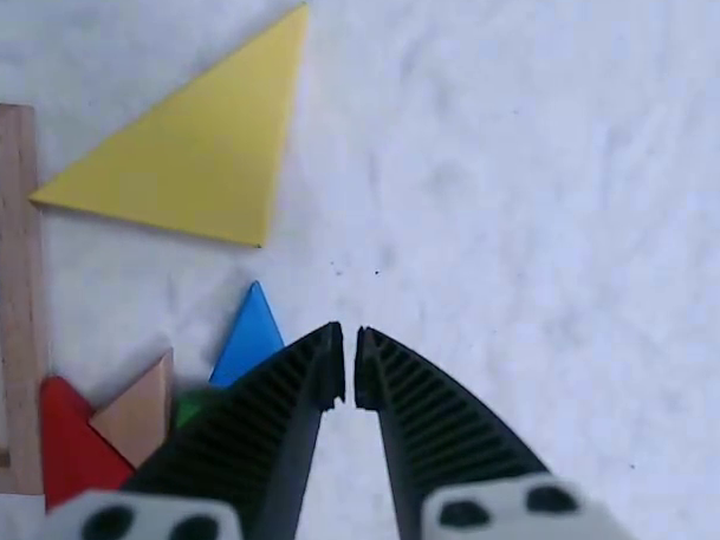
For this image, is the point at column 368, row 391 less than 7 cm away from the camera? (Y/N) N
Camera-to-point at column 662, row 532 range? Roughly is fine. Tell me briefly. Depth: 18 cm.
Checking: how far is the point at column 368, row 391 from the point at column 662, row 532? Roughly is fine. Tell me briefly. Straight line: 13 cm.
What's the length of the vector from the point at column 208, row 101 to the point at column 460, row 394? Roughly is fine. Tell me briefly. I'd say 11 cm.
